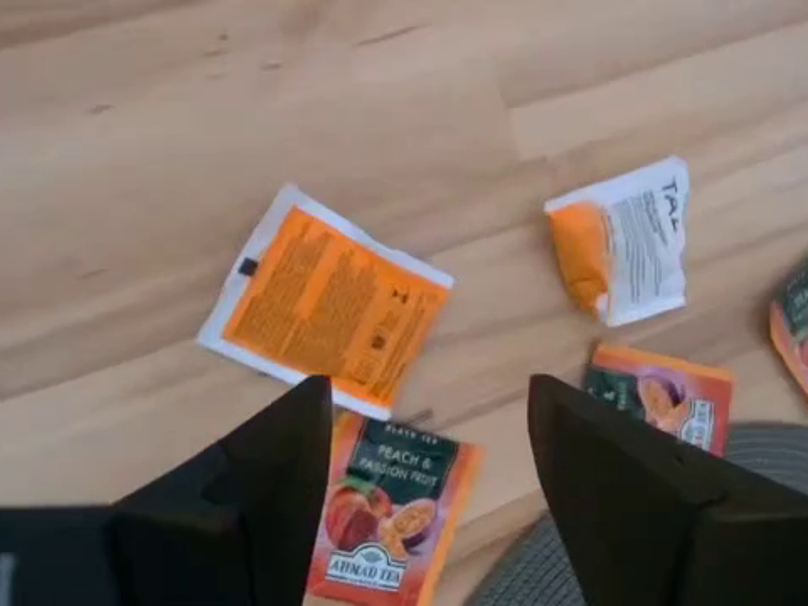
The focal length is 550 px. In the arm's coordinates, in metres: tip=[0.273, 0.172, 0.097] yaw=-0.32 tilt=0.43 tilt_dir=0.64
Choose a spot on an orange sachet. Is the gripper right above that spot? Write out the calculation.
Orange sachet: at (330, 300)
Going straight down, the gripper lands at: (342, 359)
Error right in the image ≈ -0.004 m
Error up in the image ≈ 0.023 m
Image right, in the arm's axes = (cos(yaw), sin(yaw)) = (cos(-0.32), sin(-0.32)) = (0.949, -0.315)
Image up, in the arm's axes = (-sin(yaw), cos(yaw)) = (0.315, 0.949)
Move = error right * image right + error up * image up = -0.004 * (0.949, -0.315) + 0.023 * (0.315, 0.949) = (0.003, 0.023) m
Goal = tip + move = (0.273, 0.172) + (0.003, 0.023) = (0.276, 0.195) m
Length of the move = sqrt(0.003^2 + 0.023^2) = 0.023 m
Lined up (within 0.02 m)? 0.023 >= 0.02, so no
